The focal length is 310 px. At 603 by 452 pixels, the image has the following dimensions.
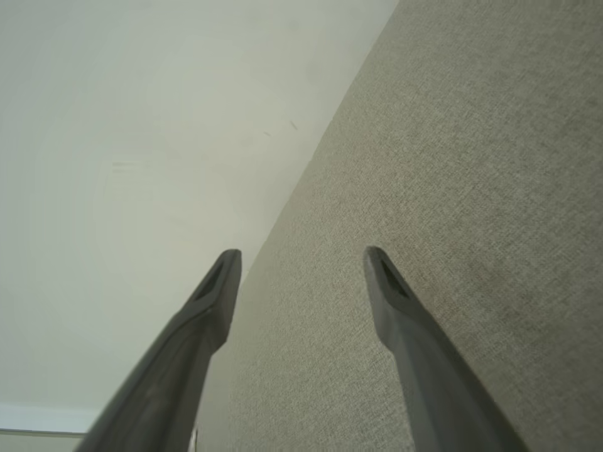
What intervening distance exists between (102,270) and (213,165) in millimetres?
347

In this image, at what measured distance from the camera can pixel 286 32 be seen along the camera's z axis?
1.390 ft

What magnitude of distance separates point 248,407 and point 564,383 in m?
0.278

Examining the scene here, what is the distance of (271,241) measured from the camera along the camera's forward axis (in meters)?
0.408

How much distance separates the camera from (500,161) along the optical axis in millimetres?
136

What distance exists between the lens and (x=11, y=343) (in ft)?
2.485

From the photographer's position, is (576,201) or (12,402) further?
(12,402)

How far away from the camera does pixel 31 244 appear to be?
1.946 ft

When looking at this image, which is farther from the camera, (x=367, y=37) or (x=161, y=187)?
(x=161, y=187)

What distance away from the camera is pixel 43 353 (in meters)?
0.792

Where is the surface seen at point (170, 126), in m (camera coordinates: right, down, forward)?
(-0.203, -0.155, 0.483)

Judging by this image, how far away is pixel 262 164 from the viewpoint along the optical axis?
54.0 cm

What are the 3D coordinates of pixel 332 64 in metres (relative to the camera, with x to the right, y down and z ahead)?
(0.047, -0.239, 0.453)

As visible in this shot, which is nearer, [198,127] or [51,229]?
[198,127]

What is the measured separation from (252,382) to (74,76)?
467 mm

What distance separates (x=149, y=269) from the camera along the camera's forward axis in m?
0.657

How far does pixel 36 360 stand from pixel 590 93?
113.6cm

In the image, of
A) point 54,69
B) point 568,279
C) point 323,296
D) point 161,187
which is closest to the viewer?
point 568,279

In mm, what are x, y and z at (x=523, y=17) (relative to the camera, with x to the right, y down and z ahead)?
(112, -106, 146)

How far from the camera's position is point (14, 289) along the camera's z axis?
2.159 ft

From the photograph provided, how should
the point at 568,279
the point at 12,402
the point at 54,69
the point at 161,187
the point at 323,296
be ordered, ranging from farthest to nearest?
the point at 12,402 > the point at 161,187 > the point at 54,69 > the point at 323,296 > the point at 568,279

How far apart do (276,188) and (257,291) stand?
0.242m

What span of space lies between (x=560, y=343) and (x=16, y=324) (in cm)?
99.9
